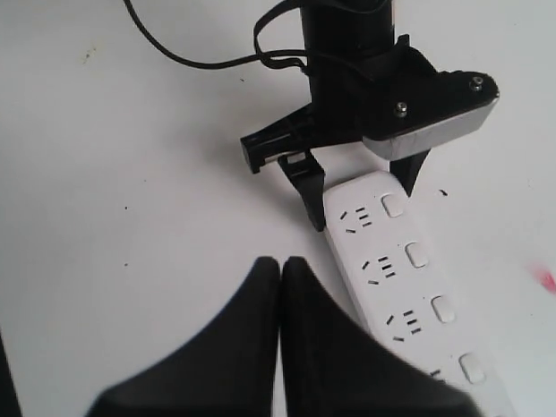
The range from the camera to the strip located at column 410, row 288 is 328 mm.
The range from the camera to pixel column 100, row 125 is 400 mm.
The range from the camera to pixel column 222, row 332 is 78 mm.
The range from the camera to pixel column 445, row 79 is 238 mm.
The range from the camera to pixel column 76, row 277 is 362 mm.
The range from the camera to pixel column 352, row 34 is 244 mm.
